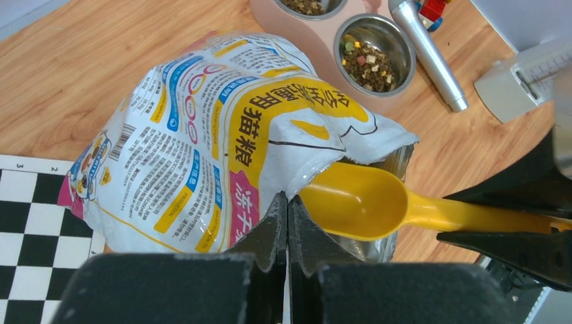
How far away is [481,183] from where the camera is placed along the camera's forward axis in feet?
0.639

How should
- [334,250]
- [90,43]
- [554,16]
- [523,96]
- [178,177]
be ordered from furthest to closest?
[554,16]
[523,96]
[90,43]
[178,177]
[334,250]

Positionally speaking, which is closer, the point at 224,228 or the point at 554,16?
the point at 224,228

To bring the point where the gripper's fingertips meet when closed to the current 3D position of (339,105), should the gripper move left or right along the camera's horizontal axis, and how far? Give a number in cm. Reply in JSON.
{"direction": "right", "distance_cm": 3.8}

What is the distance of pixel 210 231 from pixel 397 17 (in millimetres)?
463

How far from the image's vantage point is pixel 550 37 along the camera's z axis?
57.7 cm

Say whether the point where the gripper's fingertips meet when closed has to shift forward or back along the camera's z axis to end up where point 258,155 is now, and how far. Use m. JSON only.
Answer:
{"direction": "forward", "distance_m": 0.024}

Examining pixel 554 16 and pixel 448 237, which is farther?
pixel 554 16

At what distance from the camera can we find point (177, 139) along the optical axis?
23.3cm

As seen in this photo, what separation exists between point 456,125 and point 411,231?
0.687 feet

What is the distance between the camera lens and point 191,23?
434 millimetres

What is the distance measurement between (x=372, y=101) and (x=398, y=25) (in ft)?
0.442

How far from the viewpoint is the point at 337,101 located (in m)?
0.219

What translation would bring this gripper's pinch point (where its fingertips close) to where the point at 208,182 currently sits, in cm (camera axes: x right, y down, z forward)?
(-5.8, -0.5, 6.1)

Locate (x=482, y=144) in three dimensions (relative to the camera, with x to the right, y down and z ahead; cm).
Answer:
(34.3, -3.7, 51.8)

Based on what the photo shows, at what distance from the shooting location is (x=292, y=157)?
0.155 m

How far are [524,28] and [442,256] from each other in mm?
502

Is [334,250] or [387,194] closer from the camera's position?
[334,250]

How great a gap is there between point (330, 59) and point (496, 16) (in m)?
0.417

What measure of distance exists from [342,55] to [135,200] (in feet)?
1.225

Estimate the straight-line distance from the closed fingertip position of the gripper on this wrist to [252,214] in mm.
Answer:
38

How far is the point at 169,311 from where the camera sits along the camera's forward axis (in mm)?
31

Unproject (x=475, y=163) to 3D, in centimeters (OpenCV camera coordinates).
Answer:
(32.5, -0.3, 50.9)

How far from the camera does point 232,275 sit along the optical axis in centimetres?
3.3

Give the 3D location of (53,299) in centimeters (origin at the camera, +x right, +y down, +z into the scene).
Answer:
(-28.3, 16.0, 34.4)

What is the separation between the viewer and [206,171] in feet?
0.696

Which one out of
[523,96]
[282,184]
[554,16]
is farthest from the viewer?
[554,16]
